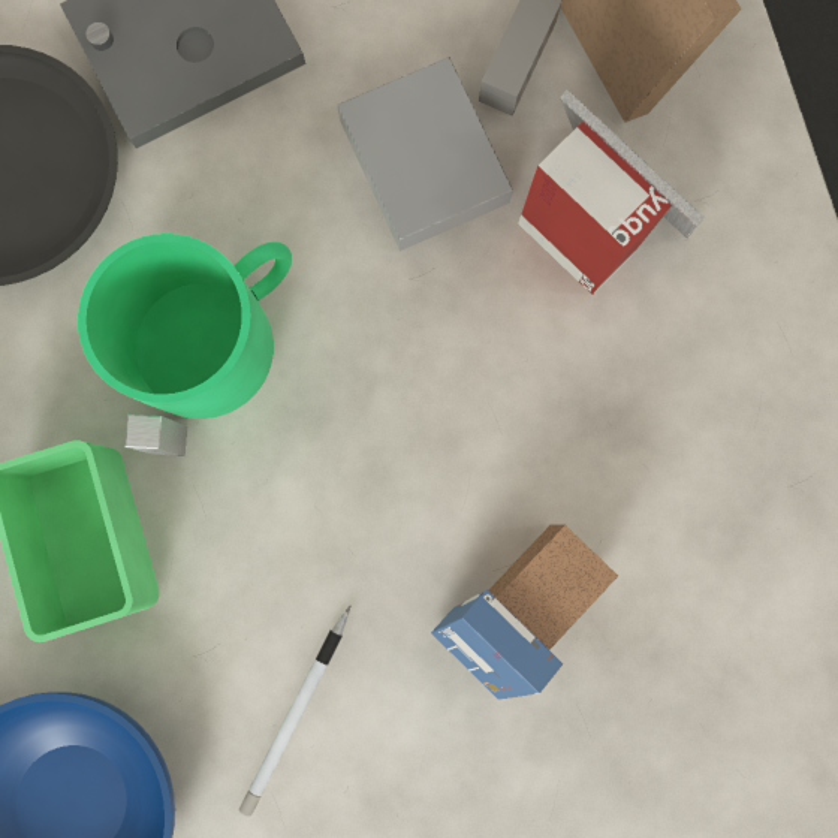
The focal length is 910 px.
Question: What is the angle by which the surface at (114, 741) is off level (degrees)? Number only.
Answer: 27

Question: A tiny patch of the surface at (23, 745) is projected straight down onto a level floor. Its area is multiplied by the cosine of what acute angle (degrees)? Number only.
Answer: 26

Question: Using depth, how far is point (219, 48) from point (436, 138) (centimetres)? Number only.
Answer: 15.5

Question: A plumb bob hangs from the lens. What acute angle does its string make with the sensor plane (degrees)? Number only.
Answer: 84

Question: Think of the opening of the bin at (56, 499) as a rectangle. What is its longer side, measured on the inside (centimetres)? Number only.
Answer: 9.7

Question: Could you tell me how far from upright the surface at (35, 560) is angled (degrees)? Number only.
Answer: 0

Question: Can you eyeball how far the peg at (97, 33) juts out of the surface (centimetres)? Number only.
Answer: 0.8

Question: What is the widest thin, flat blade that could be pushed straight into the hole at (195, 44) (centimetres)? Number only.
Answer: 2.4

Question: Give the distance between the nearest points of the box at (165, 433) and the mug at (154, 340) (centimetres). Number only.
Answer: 0.4

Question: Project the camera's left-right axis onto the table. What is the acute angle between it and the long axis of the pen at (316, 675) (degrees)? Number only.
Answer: 63

